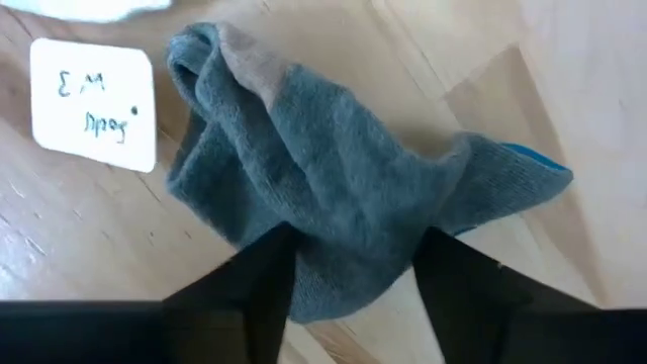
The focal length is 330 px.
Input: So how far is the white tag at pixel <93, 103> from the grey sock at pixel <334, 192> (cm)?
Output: The white tag at pixel <93, 103> and the grey sock at pixel <334, 192> sit about 8.4 cm from each other.
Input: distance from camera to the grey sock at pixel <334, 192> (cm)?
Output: Along the camera's viewing axis, the grey sock at pixel <334, 192> is 9.4 cm out.
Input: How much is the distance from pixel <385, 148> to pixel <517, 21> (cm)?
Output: The direct distance between pixel <385, 148> and pixel <517, 21> works out to 7.9 cm.
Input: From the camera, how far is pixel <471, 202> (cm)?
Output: Relative to the camera, pixel <471, 202> sits at a depth of 10.6 cm.
